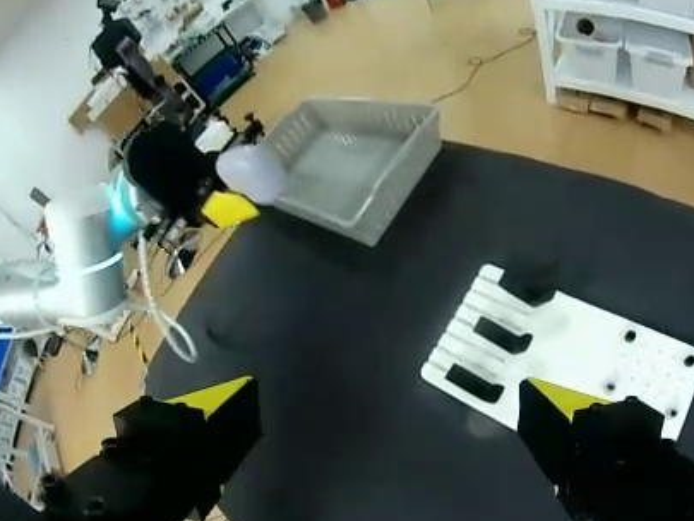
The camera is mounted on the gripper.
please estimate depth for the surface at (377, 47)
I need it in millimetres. Around 2554 mm
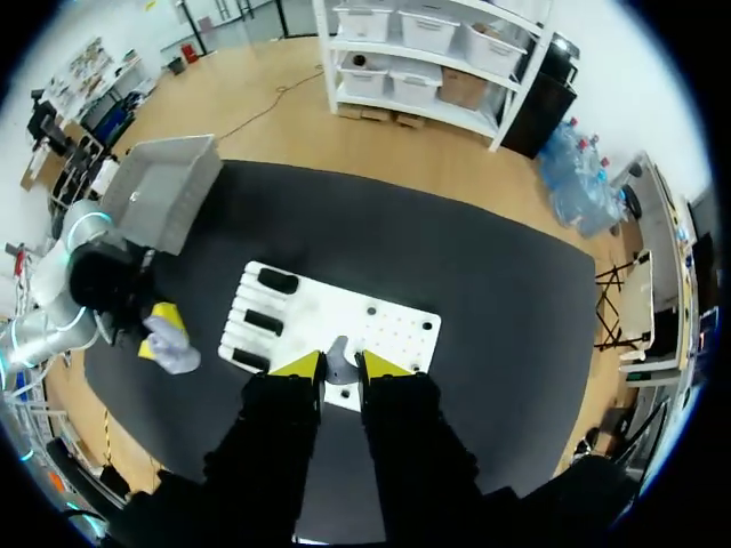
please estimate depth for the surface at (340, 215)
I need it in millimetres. Around 376 mm
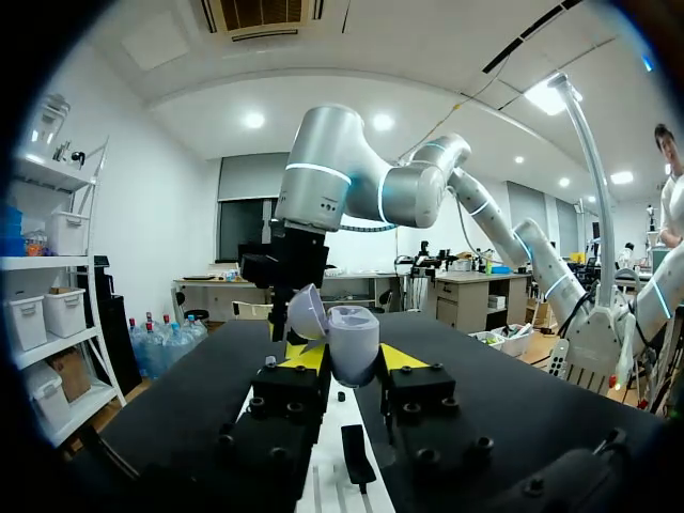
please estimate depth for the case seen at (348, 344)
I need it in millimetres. Around 105 mm
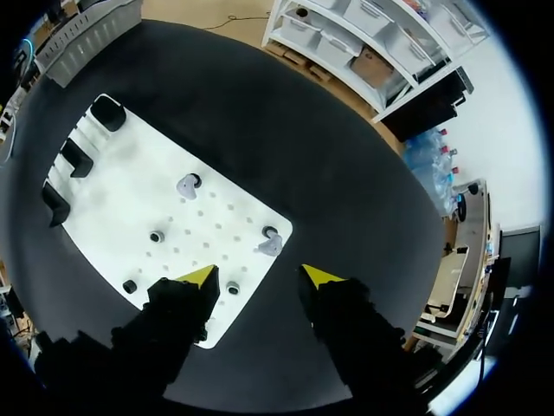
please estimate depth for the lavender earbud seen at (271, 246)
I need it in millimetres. Around 132 mm
